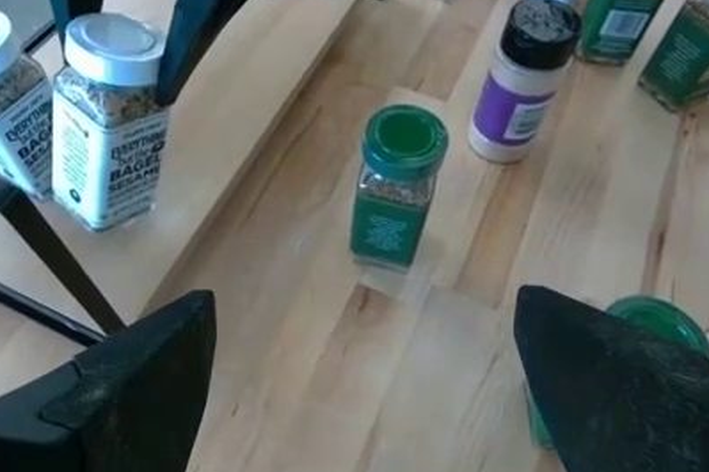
(1) Is the green-lidded jar located at 406,133 right of the gripper or left of it? Tell me briefly.
Solution: right
(2) Along the gripper's pointing direction, how far is the fingertip plane from the green-lidded jar located at 406,133? Tell me briefly.
Solution: I'd say 20.2 centimeters.
